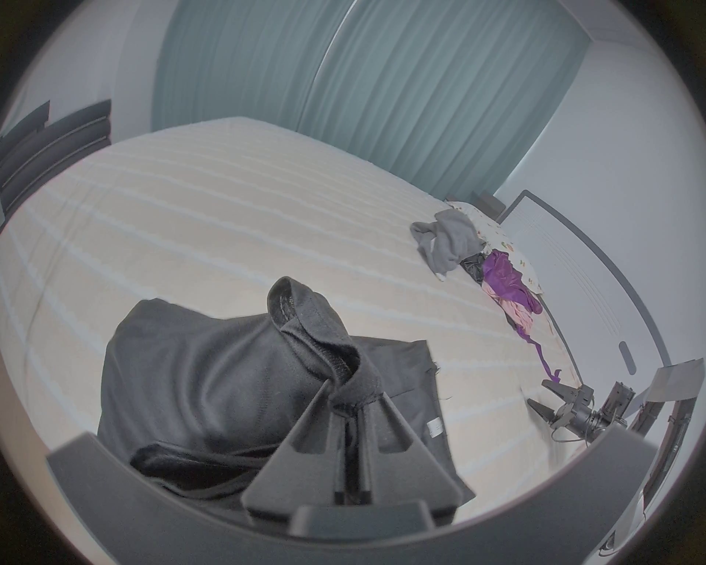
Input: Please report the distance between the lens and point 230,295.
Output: 19.6 centimeters.
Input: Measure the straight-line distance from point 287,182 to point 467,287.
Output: 53.7 centimeters.
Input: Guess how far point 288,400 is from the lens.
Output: 12.8 centimeters.
